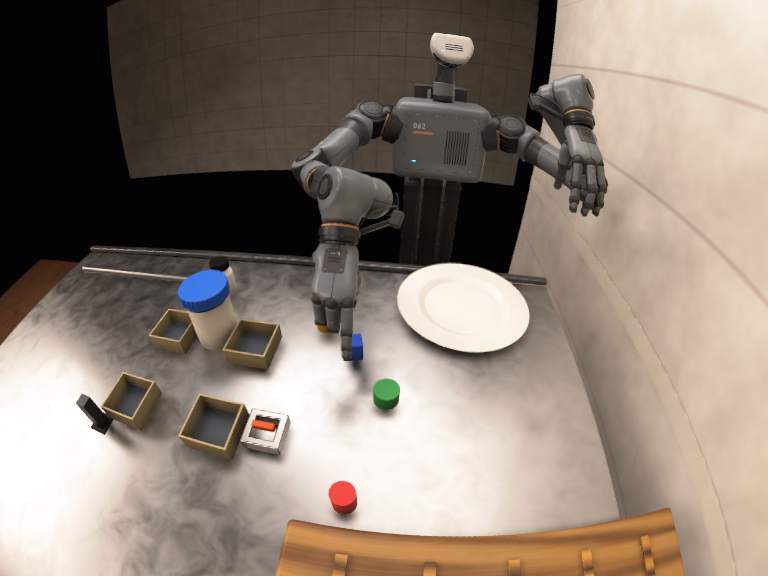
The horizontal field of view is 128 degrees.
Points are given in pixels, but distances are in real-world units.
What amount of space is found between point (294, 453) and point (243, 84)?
456.8 cm

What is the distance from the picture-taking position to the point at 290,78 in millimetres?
3570

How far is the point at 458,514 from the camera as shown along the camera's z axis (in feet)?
1.31

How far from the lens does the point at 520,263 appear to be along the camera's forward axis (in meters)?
1.78

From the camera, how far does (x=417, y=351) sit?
651 millimetres

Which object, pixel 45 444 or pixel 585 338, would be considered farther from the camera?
pixel 585 338

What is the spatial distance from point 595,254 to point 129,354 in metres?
1.33

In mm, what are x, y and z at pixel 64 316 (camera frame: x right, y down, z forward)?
(-883, 79, 658)

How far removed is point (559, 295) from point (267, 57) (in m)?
4.17

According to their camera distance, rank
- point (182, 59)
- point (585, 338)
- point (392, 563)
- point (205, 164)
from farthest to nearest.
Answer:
1. point (205, 164)
2. point (182, 59)
3. point (585, 338)
4. point (392, 563)

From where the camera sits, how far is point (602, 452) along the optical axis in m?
0.46

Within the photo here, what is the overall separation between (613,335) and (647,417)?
0.28 meters

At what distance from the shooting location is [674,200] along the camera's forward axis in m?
0.59

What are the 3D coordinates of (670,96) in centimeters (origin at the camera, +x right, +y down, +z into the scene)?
(70.2, -46.9, 53.9)

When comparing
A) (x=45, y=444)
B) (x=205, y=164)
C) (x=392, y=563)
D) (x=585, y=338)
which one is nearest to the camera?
(x=392, y=563)

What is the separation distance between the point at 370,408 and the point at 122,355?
54.9 centimetres

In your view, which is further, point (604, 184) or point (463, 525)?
point (604, 184)

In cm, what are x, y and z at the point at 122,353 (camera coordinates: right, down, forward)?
(-57.0, 14.3, 59.0)

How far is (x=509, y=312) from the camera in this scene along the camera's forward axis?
28.59 inches

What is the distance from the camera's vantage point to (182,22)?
3.04 m

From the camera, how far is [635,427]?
660 millimetres

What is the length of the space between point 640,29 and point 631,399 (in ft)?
3.39

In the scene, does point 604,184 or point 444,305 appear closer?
point 604,184
